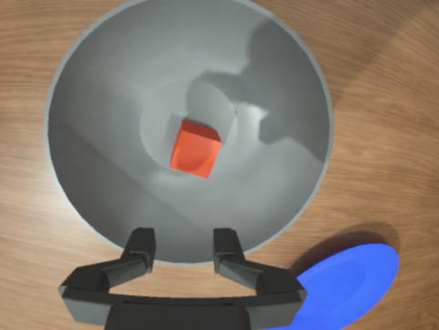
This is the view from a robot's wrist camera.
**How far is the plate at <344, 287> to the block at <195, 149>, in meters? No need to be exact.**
0.27 m

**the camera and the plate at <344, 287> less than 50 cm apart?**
Yes

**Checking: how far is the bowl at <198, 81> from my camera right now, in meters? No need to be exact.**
0.16 m

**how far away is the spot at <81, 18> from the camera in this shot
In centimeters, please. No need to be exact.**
14 cm

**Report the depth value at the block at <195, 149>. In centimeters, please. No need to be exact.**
16 cm

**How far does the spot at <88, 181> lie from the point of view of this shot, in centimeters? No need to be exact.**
15 cm

